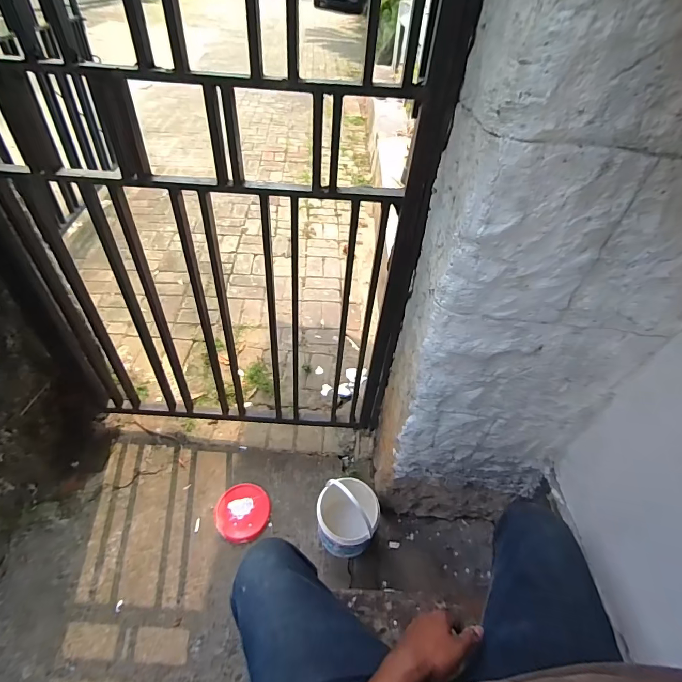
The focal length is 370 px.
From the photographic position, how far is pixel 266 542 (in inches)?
27.78

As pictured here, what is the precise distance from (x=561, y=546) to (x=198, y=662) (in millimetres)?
1008

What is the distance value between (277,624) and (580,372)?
2.429 feet

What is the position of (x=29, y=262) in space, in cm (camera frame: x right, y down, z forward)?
(-82.0, -20.9, 94.3)

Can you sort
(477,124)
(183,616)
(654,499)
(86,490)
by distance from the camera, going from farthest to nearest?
(86,490)
(183,616)
(654,499)
(477,124)

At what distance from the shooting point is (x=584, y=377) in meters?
0.822

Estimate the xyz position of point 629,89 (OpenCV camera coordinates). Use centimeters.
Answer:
(34.3, -30.1, 44.6)

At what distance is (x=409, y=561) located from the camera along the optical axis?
1284 mm

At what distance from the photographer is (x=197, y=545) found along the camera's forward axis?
4.061ft

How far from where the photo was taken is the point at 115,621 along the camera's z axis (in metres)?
1.096

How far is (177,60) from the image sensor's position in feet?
2.019

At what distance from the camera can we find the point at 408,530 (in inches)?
51.75

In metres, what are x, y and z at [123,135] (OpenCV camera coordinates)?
(-0.432, -0.410, 0.707)

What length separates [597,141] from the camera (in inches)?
19.04

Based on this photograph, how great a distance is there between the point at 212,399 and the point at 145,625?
75.4cm

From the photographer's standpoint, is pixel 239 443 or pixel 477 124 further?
pixel 239 443

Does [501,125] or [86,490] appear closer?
[501,125]

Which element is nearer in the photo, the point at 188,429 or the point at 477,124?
the point at 477,124

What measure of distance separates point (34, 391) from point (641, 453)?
5.173 feet

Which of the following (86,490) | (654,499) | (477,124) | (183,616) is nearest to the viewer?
(477,124)

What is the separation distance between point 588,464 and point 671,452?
7.69 inches

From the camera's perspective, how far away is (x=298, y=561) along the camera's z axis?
0.696 meters

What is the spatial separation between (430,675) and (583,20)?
825 millimetres
